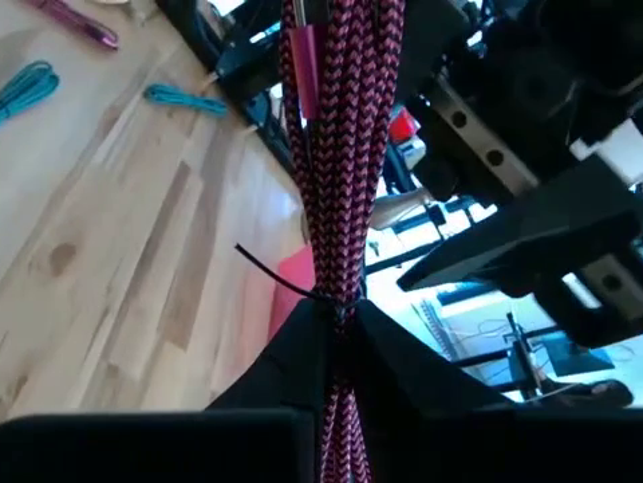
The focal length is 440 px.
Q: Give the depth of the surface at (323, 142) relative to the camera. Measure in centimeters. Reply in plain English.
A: The range from the camera to the surface at (323, 142) is 8.8 cm.
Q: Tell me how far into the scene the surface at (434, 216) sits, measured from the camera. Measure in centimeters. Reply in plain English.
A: The range from the camera to the surface at (434, 216) is 308.3 cm.
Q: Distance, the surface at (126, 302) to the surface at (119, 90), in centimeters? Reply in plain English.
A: The distance from the surface at (126, 302) to the surface at (119, 90) is 24.9 cm.
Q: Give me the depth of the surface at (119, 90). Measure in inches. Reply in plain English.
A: The depth of the surface at (119, 90) is 18.8 in.
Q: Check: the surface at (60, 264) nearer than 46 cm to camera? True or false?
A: True
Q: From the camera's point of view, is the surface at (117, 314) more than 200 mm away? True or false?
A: True
